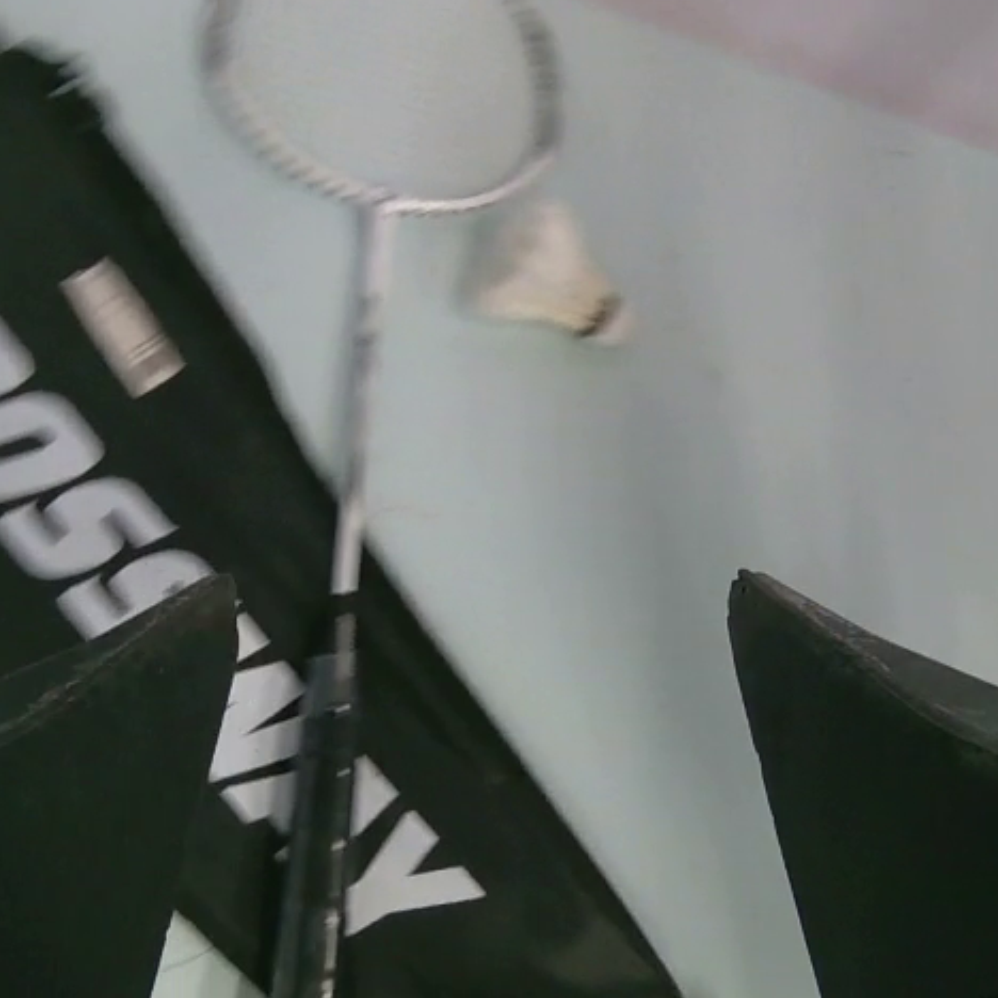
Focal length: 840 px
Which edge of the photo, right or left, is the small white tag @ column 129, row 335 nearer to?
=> left
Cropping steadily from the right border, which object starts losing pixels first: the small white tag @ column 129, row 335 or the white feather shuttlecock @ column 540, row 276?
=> the white feather shuttlecock
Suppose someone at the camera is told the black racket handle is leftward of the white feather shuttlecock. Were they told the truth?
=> yes
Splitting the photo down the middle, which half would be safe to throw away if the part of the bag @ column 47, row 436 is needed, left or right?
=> right
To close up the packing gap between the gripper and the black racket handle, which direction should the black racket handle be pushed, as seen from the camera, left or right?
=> right
